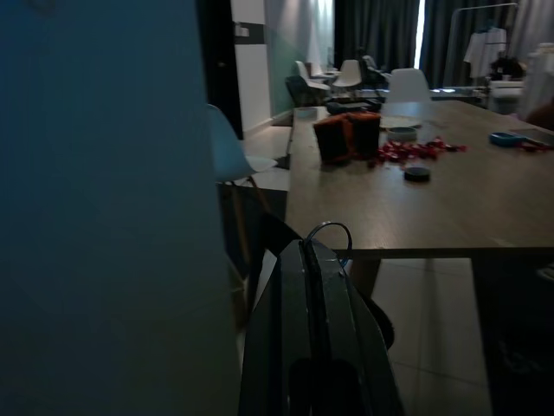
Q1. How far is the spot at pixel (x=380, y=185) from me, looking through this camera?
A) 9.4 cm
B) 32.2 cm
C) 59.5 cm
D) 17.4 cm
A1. C

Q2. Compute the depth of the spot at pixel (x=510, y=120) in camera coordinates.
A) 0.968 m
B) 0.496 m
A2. A

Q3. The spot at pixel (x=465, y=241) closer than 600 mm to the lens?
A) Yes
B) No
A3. A

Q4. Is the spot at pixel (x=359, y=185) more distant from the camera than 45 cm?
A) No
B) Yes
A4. B

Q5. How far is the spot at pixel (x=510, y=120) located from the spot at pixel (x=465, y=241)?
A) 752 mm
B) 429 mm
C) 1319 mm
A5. A

